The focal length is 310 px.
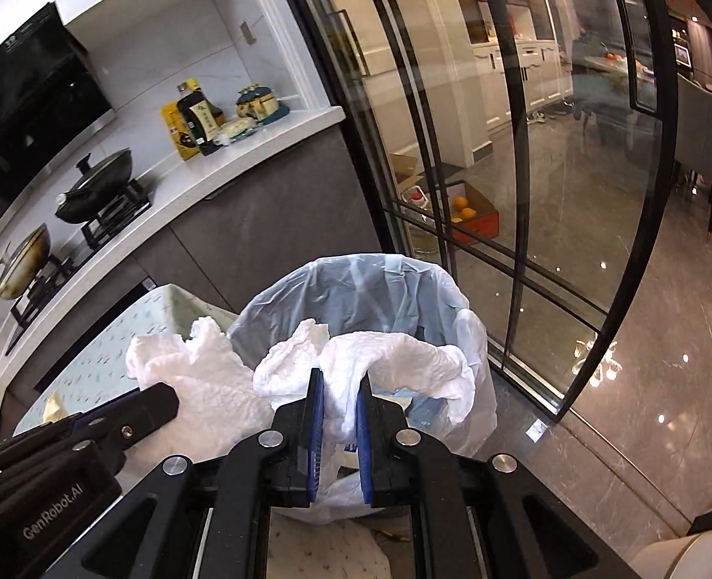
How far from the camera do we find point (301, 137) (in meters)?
0.705

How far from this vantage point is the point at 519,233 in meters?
0.572

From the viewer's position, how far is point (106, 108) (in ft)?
2.284

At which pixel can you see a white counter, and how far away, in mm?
(217, 175), 639 mm

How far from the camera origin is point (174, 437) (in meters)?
0.117

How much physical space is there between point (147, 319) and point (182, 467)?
0.436 m

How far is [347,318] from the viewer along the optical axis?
0.387 metres

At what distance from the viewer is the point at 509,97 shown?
387 millimetres

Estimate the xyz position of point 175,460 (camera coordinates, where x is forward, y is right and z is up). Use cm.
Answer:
(6.2, -4.6, -4.4)

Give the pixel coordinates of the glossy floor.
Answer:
[640,391]

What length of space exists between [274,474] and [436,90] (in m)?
0.645

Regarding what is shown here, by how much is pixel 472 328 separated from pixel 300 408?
0.173m

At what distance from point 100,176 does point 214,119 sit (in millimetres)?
403

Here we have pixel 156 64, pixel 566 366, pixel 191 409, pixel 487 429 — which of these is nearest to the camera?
pixel 191 409

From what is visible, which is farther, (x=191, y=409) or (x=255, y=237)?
(x=255, y=237)

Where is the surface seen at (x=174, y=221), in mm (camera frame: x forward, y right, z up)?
(637, -428, 166)

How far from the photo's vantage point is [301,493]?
63 millimetres

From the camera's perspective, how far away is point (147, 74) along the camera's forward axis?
0.759 metres

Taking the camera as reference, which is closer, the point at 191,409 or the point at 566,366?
the point at 191,409
